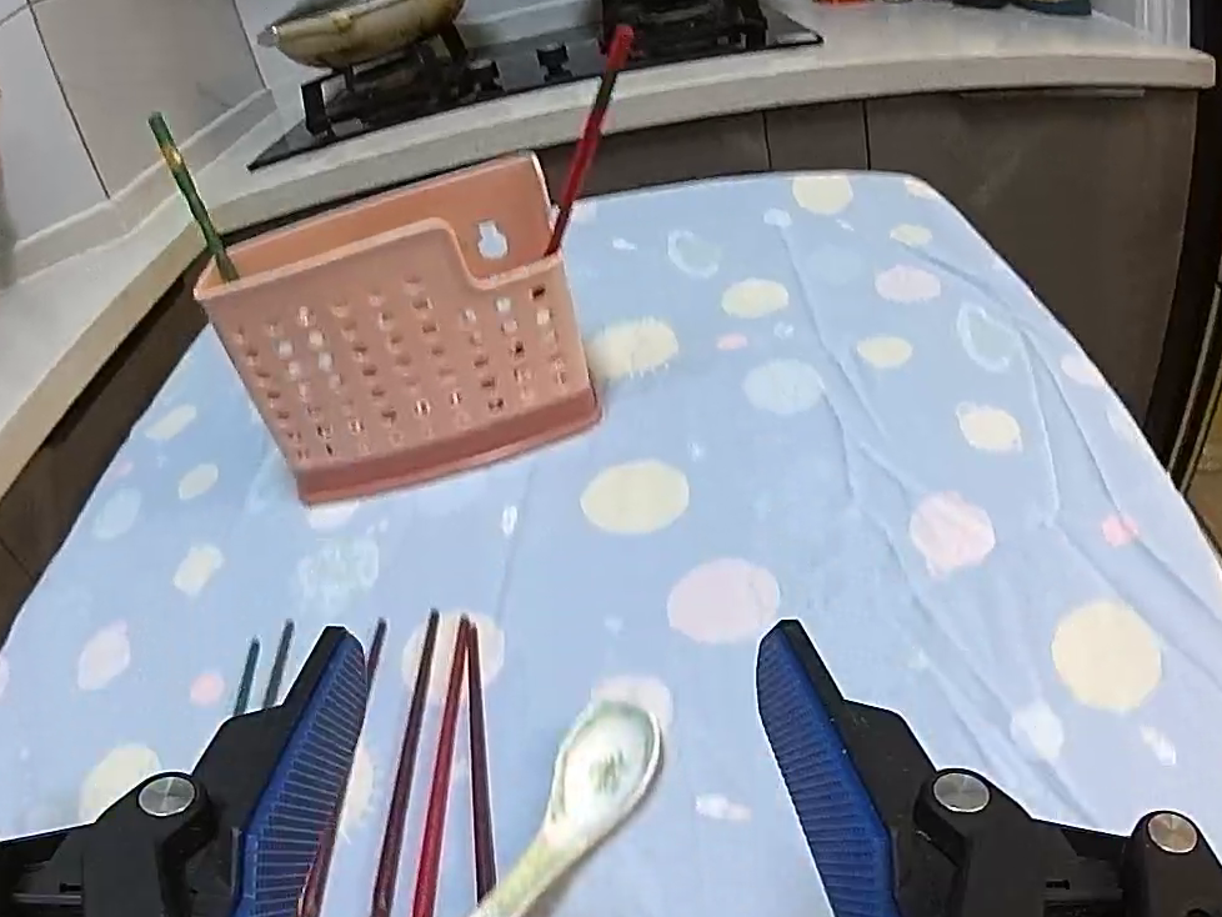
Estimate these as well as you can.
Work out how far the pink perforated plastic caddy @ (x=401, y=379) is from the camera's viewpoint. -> The depth is 39.9 cm.
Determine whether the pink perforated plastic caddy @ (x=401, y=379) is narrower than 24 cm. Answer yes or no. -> yes
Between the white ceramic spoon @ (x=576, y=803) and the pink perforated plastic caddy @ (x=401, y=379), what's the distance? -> Somewhere around 23.2 cm.
